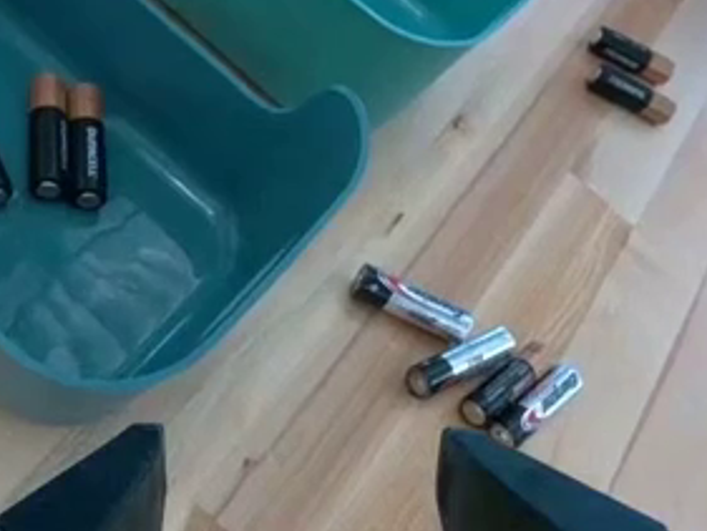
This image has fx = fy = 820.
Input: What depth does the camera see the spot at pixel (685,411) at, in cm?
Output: 38.7 centimetres
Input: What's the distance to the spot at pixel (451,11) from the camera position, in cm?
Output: 42.2 centimetres
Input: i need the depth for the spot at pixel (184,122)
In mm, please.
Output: 304 millimetres
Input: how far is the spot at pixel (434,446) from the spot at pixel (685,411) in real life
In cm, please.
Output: 13.8 centimetres
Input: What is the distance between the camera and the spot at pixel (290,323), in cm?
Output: 31.1 centimetres
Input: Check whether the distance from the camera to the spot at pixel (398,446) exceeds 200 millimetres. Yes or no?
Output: yes
